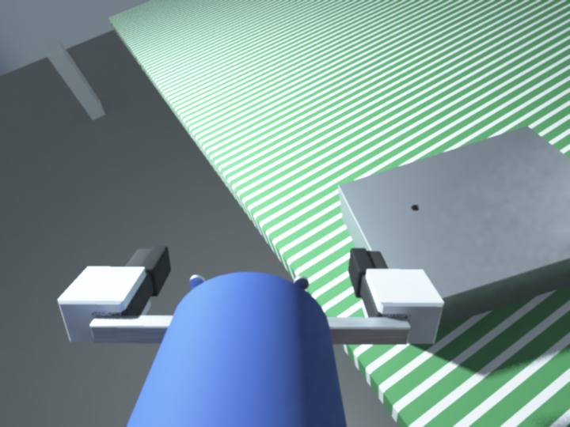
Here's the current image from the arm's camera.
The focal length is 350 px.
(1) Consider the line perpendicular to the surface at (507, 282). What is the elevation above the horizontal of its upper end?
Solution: 1°
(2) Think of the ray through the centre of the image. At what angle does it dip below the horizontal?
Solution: 47°
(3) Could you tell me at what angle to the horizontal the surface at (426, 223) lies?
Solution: 0°
